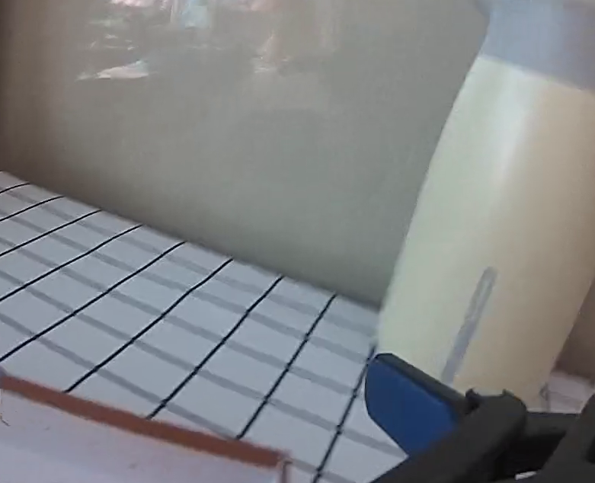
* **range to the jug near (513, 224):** 316 millimetres
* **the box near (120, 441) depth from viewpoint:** 233 millimetres
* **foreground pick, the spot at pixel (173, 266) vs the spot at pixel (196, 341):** the spot at pixel (196, 341)
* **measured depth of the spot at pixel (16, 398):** 229 millimetres
